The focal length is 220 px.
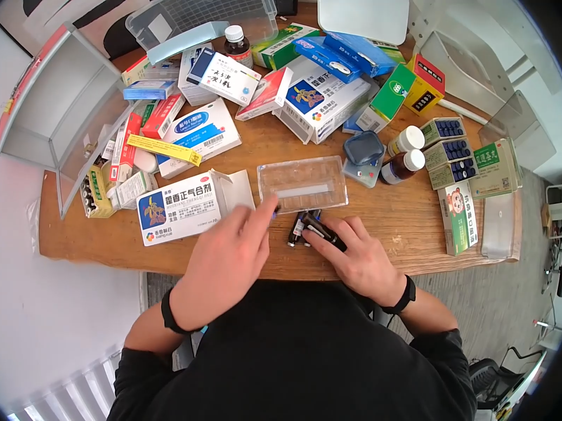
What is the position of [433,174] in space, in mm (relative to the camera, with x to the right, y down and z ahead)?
(311, -71, 353)

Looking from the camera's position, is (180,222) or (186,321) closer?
(186,321)

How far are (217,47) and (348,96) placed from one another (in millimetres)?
267

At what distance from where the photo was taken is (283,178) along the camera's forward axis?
356 millimetres

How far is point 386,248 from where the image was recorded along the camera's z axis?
35.7cm

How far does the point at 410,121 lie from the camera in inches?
14.73

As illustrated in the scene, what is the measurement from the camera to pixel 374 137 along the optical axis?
1.083ft

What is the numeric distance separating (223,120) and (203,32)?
6.71 inches

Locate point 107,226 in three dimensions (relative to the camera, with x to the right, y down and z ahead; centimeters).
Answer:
(-37.1, 3.6, 35.4)

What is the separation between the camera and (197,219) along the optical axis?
1.010 feet

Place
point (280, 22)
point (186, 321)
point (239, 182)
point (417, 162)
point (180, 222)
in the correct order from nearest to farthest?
1. point (186, 321)
2. point (417, 162)
3. point (180, 222)
4. point (239, 182)
5. point (280, 22)

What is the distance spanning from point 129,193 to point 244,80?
11.25 inches

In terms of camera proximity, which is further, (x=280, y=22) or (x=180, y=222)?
(x=280, y=22)

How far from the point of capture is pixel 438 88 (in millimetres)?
277

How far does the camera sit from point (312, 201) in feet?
1.137

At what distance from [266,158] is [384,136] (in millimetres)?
236

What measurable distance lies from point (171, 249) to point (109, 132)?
0.260m

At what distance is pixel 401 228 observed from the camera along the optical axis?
358 mm

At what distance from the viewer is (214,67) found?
27.9 cm

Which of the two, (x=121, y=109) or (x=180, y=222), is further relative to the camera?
(x=121, y=109)

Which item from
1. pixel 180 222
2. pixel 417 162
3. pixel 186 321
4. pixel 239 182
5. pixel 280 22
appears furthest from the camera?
pixel 280 22

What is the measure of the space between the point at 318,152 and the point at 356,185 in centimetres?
8.8

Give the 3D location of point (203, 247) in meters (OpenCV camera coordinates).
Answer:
(-0.085, 0.041, 0.225)
